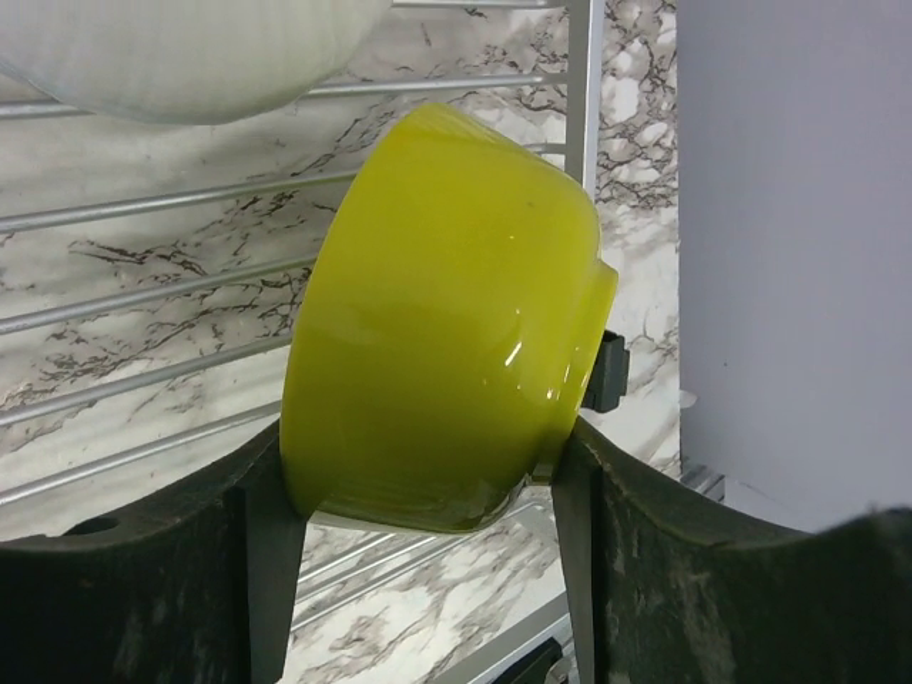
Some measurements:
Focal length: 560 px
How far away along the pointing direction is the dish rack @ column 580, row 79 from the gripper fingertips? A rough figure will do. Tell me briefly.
4 inches in the pointing direction.
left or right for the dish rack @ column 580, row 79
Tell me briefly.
It's right for the dish rack @ column 580, row 79.
